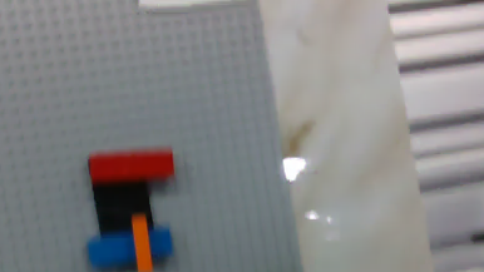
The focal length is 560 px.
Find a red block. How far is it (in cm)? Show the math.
Pixel: (133, 164)
Edges: (89, 168), (173, 164)
Size in pixels = sqrt((173 - 89)^2 + (168 - 164)^2) = 84 px
True size ≈ 4.9 cm
Distance from the camera = focal length * true size / size in pixels = 560 * 4.9 / 84 = 32.7 cm
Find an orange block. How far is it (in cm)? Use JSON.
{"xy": [138, 218], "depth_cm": 33.0}
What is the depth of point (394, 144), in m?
0.359
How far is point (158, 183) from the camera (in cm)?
33.8
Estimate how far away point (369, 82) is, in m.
0.358
